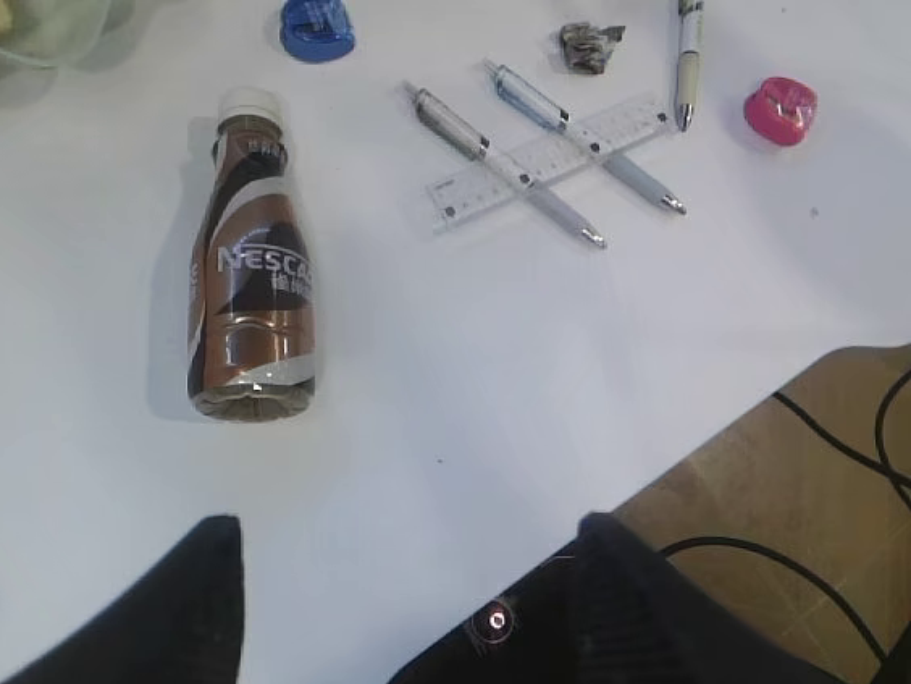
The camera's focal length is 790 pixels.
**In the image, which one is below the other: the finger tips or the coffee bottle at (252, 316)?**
the finger tips

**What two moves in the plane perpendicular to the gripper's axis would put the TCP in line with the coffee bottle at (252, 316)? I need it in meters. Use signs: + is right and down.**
(-0.07, 0.03)

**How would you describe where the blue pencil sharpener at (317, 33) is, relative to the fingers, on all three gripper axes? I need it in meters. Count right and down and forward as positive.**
(-0.05, -0.08, 0.38)

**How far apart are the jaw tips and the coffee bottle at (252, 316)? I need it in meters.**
0.24

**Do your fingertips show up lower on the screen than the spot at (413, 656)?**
no

